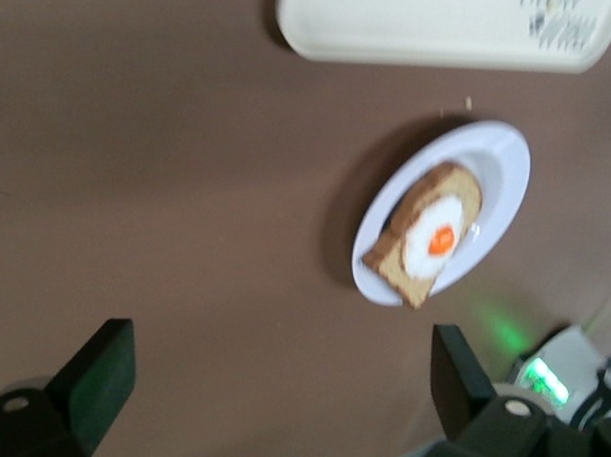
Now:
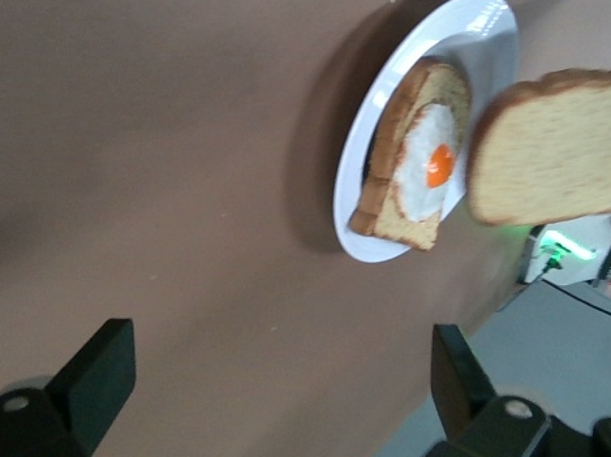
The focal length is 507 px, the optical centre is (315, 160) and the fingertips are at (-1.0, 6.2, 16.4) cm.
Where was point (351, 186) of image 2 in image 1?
[372, 231]
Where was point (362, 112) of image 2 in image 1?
[395, 179]
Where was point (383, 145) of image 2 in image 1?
[404, 209]
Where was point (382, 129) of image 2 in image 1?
[407, 198]
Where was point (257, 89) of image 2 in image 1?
[328, 139]
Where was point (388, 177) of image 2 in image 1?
[401, 233]
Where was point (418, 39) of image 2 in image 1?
[453, 143]
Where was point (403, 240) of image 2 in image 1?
[398, 288]
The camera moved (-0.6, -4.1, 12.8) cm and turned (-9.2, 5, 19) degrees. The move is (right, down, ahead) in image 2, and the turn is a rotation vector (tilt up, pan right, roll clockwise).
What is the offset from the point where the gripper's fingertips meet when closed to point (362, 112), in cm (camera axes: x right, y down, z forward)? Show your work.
Same point in image 1: (395, 179)
Lens distortion: small
Corrected for the turn = (395, 179) rotated by (9.2, -5, -19) degrees = (340, 79)
Shift in y = 79 - 112 = -33 px
Pixels from centre = 79 - 160 = -81 px
Depth = (focal length * move down - pixels from centre * move ahead) / shift = (507 * (-4.1) - (-81) * 12.8) / (-33) = (-2078.7 - (-1036.8)) / (-33) = -1041.9 / (-33) = 31.6 cm
Right of the camera = (x - centre x) * depth / focal length = (362 - 315) * 31.6 / 507 = 2.9 cm
Down from the camera = (y - centre y) * depth / focal length = (112 - 160) * 31.6 / 507 = -3.0 cm
Offset = (right, down, depth) - fingertips = (2.9, -3.0, 31.6) - (-1.0, 6.2, 16.4) = (3.9, -9.2, 15.2) cm
Between the fingers? no
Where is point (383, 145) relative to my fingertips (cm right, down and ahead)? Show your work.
Same point in image 1: (404, 209)
Lens distortion: small
Corrected for the turn = (404, 209) rotated by (9.2, -5, -19) degrees = (357, 105)
Shift in y = 105 - 145 = -40 px
Pixels from centre = 105 - 160 = -55 px
Depth = (focal length * move down - pixels from centre * move ahead) / shift = (507 * (-4.1) - (-55) * 12.8) / (-40) = (-2078.7 - (-704)) / (-40) = -1374.7 / (-40) = 34.4 cm
Right of the camera = (x - centre x) * depth / focal length = (383 - 315) * 34.4 / 507 = 4.6 cm
Down from the camera = (y - centre y) * depth / focal length = (145 - 160) * 34.4 / 507 = -1.0 cm
Offset = (right, down, depth) - fingertips = (4.6, -1.0, 34.4) - (-1.0, 6.2, 16.4) = (5.6, -7.2, 18.0) cm
Between the fingers? no
